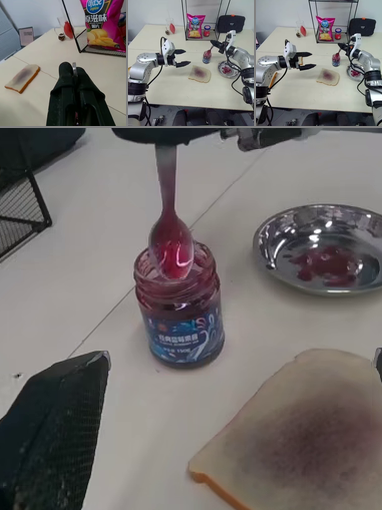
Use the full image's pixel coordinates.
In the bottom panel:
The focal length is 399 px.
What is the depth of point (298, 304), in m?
0.34
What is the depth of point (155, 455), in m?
0.25
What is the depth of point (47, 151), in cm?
61.0
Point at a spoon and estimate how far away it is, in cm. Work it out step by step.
Position in the image: (168, 225)
Edges: (170, 147), (170, 278)
Size in the image = 278 − 147 = 131 px
True size ≈ 7.5 cm
Depth = focal length × true size ÷ size in the image = 399 × 7.5 ÷ 131 = 22.8 cm
